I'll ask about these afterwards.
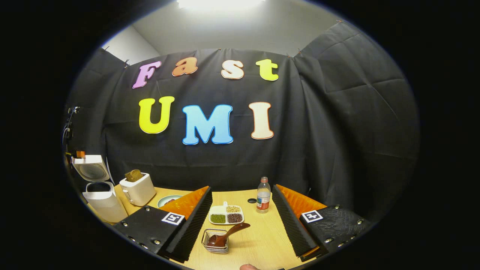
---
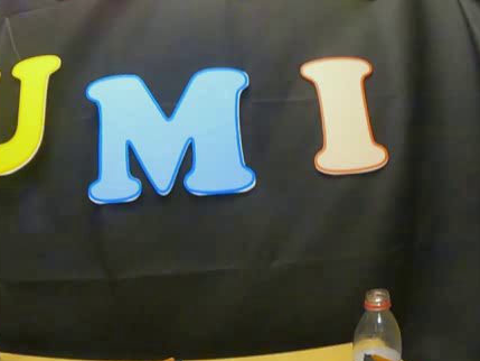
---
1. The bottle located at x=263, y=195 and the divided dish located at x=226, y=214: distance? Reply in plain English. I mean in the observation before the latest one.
They're about 0.20 metres apart.
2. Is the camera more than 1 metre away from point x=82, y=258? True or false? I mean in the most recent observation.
false
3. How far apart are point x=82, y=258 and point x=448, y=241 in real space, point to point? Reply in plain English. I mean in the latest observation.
~0.79 metres
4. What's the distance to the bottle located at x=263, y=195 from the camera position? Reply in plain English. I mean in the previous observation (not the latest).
0.44 metres or so.
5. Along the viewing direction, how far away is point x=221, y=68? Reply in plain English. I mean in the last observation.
About 0.76 metres.
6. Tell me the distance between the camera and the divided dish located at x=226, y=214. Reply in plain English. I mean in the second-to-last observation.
About 0.44 metres.
